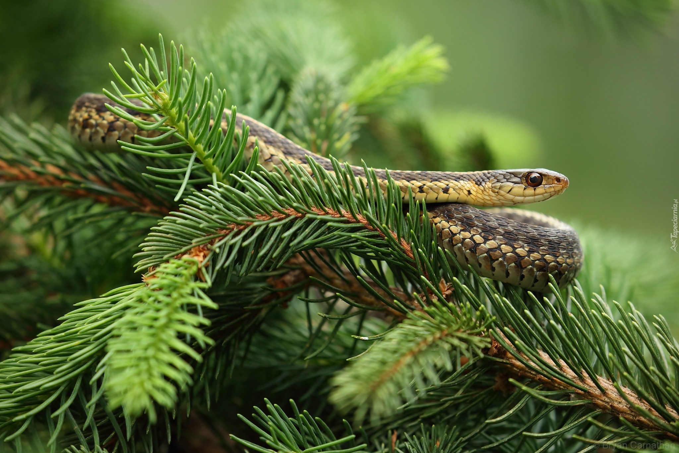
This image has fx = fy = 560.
**Question:** Depth estimate for pixel [150, 357], please. Answer in centimeters.
**Answer:** 11

**Question:** What's the camera-distance offset of pixel [26, 317] beyond the spruce branch seen at [180, 120]? Answer in centimeters.
**Answer:** 6

**Question:** Is it more than 20 cm from the camera to pixel [160, 235]? Write 1 for yes and 0 for no.
**Answer:** 0

**Question:** How far does pixel [160, 251] lie from the point of view of this shot? Answer in centimeters.
**Answer:** 14

